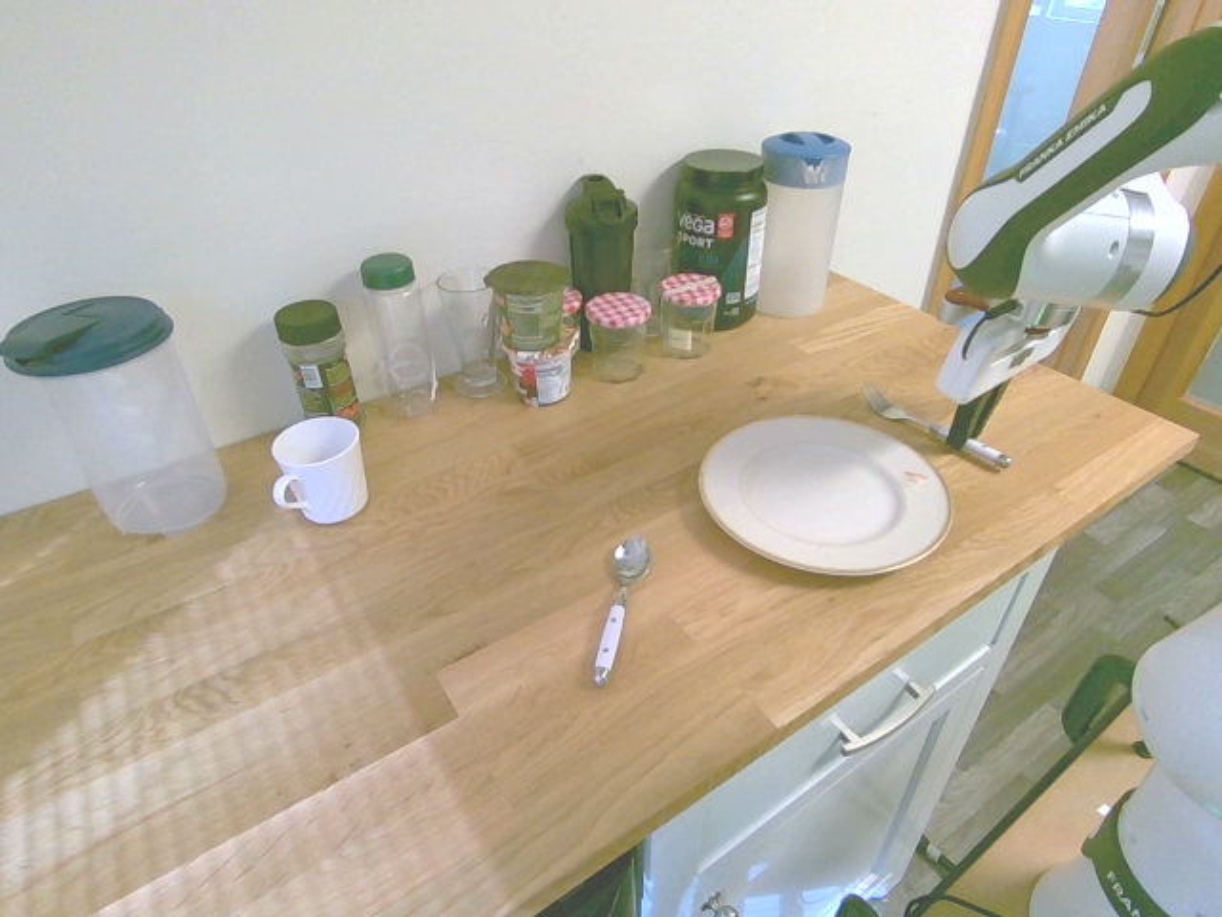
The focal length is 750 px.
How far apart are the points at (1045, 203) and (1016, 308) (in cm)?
20.2
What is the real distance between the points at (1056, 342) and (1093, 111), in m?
0.377
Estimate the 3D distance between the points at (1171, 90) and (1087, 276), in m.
0.174
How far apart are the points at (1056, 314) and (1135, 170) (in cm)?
24.9
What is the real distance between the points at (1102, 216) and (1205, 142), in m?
0.139
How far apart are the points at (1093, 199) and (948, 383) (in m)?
0.245
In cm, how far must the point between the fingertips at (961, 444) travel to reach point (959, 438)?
2.1
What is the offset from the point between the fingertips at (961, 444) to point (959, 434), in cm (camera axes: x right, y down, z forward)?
-1.1, -1.0, -2.0
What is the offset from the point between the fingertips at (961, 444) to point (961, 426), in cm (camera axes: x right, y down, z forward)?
-1.3, -1.9, -2.7
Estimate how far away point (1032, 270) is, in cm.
59.4
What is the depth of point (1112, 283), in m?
0.596
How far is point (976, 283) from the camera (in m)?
0.618
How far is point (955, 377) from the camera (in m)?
0.732
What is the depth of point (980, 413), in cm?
81.2
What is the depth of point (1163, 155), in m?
0.465
